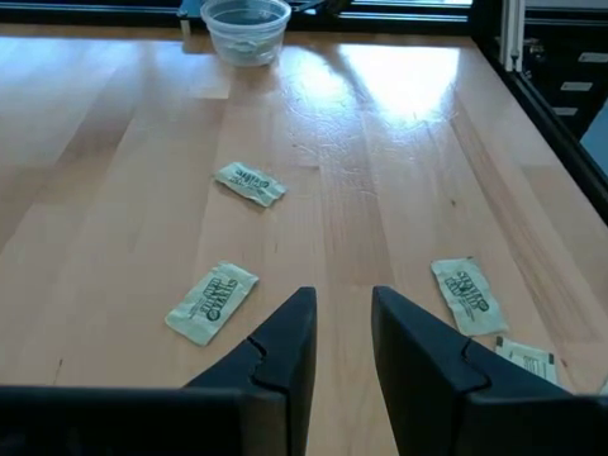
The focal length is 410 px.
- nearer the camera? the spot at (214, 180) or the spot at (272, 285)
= spot at (272, 285)
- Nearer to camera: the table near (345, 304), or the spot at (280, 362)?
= spot at (280, 362)
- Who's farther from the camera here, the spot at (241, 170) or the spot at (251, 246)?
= spot at (241, 170)
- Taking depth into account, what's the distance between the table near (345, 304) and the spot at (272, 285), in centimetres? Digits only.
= 5.2
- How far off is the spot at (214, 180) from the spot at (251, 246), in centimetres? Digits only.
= 8.8
